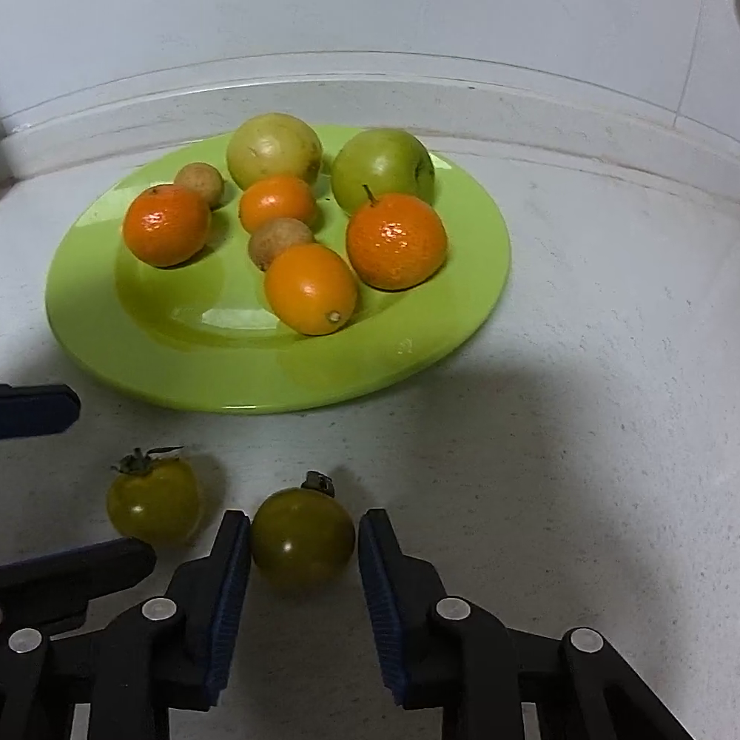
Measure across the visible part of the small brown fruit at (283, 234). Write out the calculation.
Physical size ≈ 2.6 cm
Endpoints: (249, 256), (303, 223)
Size in the image = √((303 − 249)² + (256 − 223)²) = 63 px
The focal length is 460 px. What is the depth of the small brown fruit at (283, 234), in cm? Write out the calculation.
Distance = focal length × physical size / size in the image = 460 × 2.6 / 63 = 19.0 cm
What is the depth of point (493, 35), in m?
0.226
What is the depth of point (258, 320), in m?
0.182
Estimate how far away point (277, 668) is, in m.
0.114
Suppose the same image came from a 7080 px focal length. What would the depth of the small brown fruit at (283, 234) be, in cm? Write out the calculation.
Distance = focal length × physical size / size in the image = 7080 × 2.6 / 63 = 292.2 cm
